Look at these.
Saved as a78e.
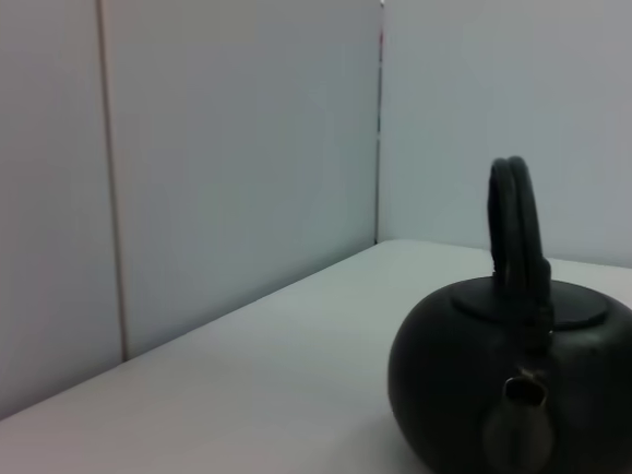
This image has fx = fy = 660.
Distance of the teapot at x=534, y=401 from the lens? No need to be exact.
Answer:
The distance from the camera to the teapot at x=534, y=401 is 23 centimetres.
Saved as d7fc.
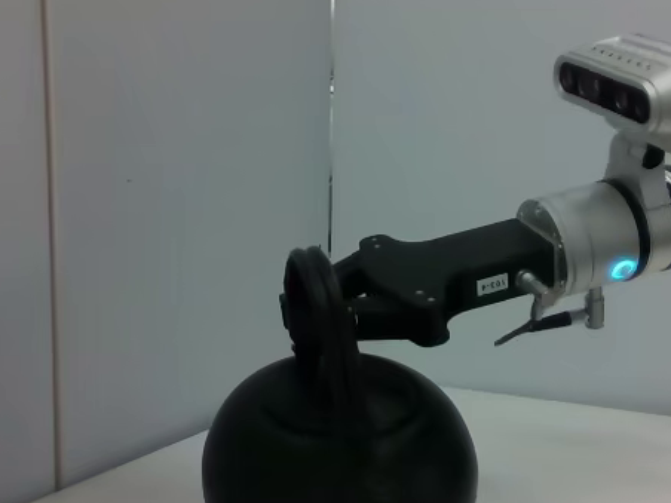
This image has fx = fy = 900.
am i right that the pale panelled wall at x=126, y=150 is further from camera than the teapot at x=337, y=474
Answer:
Yes.
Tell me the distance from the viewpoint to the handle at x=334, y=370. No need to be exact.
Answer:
Seen from the camera, the handle at x=334, y=370 lies at a depth of 38 centimetres.
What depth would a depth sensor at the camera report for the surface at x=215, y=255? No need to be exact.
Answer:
From where the picture was taken, the surface at x=215, y=255 is about 76 centimetres away.
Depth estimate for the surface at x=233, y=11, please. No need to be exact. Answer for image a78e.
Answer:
The range from the camera to the surface at x=233, y=11 is 53 centimetres.
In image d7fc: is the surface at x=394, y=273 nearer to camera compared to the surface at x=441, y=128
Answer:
Yes.
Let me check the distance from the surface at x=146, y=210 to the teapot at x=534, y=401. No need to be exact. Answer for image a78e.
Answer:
The surface at x=146, y=210 and the teapot at x=534, y=401 sit about 32 centimetres from each other.
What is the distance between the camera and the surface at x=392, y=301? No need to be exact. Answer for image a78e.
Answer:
From where the picture was taken, the surface at x=392, y=301 is about 59 centimetres away.
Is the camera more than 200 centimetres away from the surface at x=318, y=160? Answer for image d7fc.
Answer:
No.
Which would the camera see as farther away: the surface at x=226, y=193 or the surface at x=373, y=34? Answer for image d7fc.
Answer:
Of the surface at x=226, y=193 and the surface at x=373, y=34, the more remote from the camera is the surface at x=373, y=34.
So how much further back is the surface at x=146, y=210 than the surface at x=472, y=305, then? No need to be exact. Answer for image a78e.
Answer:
How much farther the surface at x=146, y=210 is than the surface at x=472, y=305 from the camera: 16 centimetres.
